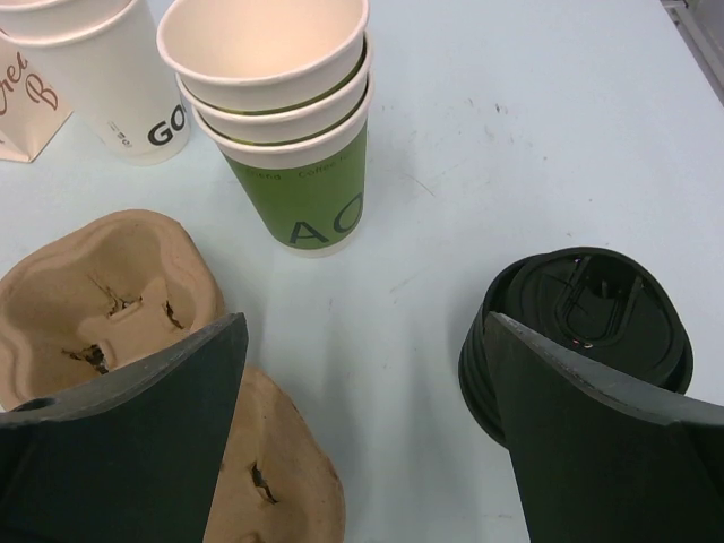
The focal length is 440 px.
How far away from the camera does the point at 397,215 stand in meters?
0.299

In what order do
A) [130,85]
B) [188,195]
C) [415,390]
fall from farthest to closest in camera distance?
[188,195]
[130,85]
[415,390]

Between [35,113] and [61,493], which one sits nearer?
[61,493]

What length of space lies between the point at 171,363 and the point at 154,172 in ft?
0.929

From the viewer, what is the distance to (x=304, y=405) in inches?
9.36

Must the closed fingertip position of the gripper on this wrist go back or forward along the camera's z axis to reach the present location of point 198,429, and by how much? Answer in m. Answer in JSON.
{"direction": "back", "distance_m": 0.041}

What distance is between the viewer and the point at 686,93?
1.125ft

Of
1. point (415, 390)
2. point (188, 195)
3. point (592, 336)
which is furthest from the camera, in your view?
point (188, 195)

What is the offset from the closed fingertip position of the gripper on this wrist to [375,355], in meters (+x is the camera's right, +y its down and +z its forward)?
(0.006, 0.029, 0.100)

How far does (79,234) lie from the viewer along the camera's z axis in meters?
0.235

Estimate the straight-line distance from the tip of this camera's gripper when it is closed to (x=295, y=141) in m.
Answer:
0.089

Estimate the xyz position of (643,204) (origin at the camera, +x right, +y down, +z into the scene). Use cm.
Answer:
(18.3, -4.7, 29.1)

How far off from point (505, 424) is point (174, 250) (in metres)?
0.179

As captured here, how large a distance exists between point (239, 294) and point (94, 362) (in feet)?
0.281

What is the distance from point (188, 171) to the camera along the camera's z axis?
335 mm

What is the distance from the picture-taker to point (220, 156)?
0.340 m

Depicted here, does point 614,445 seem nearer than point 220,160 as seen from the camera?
Yes

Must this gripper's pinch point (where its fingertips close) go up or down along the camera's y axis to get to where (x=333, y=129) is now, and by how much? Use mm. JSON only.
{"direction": "up", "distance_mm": 80}

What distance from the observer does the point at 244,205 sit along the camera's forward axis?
0.313 meters

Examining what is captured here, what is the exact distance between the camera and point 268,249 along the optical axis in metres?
0.291

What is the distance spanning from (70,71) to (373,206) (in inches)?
7.88

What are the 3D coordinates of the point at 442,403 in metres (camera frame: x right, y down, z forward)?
(0.040, 0.068, 0.234)

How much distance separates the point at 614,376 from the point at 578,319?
0.096 meters

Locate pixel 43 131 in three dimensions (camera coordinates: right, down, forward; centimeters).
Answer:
(-26.3, -11.6, 35.6)

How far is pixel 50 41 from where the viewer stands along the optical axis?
241mm

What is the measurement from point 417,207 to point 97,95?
21.7 centimetres
